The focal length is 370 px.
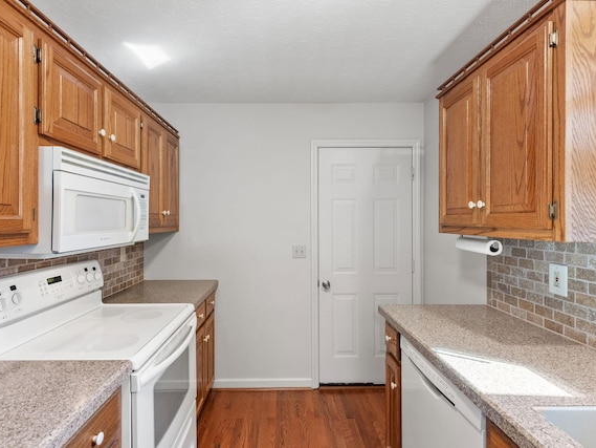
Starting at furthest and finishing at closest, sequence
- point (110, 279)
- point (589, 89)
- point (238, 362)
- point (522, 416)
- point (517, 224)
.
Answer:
1. point (238, 362)
2. point (110, 279)
3. point (517, 224)
4. point (589, 89)
5. point (522, 416)

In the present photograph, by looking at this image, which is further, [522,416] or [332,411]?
[332,411]

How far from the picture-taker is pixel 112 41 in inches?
76.4

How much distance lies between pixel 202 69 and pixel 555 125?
1.95 metres

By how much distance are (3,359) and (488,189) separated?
1.95 metres

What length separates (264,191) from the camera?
3034 millimetres

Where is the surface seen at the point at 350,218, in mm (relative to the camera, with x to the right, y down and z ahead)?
(435, -44, 3089)

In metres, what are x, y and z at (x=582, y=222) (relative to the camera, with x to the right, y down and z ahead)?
(0.88, 0.00, 1.17)

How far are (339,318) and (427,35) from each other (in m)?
2.13

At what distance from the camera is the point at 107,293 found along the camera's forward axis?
93.0 inches

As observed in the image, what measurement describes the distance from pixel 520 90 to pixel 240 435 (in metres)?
2.40

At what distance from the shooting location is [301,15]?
1717 millimetres

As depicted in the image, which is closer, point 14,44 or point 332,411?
point 14,44

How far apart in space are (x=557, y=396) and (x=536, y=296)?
0.81 m

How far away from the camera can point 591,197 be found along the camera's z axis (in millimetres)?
1162

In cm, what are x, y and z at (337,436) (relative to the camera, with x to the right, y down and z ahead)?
(25, 136, 236)

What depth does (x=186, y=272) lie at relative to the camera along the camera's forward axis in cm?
300

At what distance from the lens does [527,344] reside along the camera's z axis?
1479 millimetres

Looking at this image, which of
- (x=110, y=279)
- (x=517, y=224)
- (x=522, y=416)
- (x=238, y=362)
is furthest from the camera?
(x=238, y=362)

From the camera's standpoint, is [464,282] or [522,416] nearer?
[522,416]

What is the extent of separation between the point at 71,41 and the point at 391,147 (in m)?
2.35

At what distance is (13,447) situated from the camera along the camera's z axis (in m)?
0.76

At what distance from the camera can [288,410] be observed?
2.67 metres
